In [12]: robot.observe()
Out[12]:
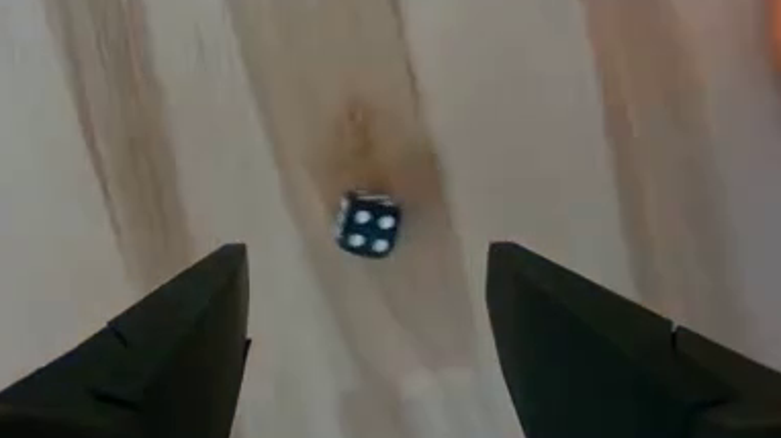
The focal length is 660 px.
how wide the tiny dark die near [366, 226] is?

Probably around 0.6 in.

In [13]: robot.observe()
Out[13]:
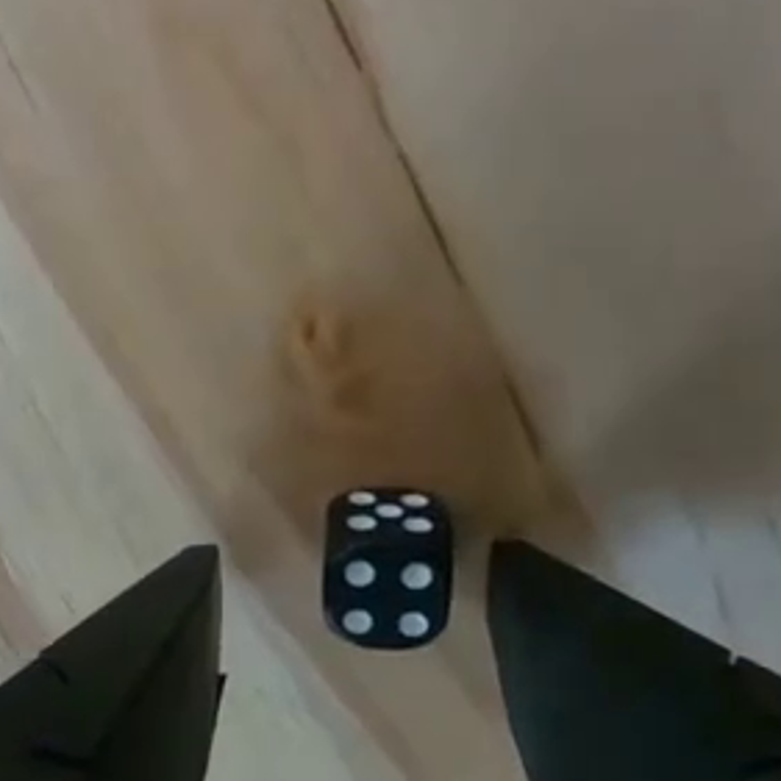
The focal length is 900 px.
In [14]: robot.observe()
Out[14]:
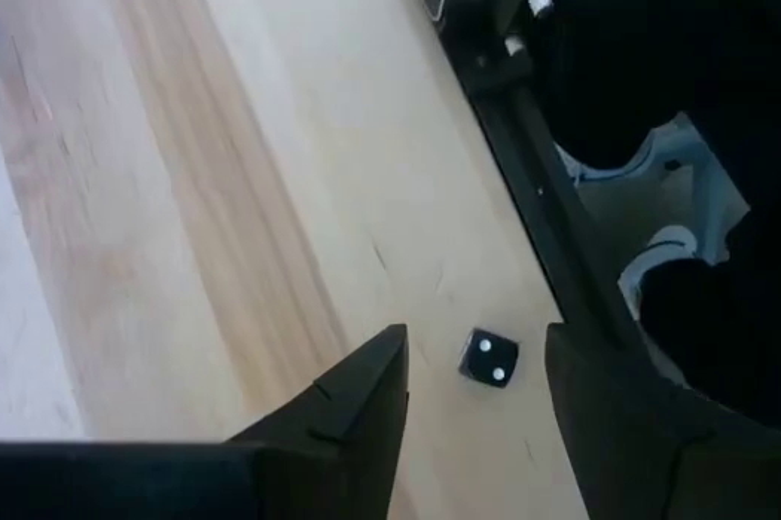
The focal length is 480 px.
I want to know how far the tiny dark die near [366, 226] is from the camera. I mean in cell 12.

6.3 in from the camera.

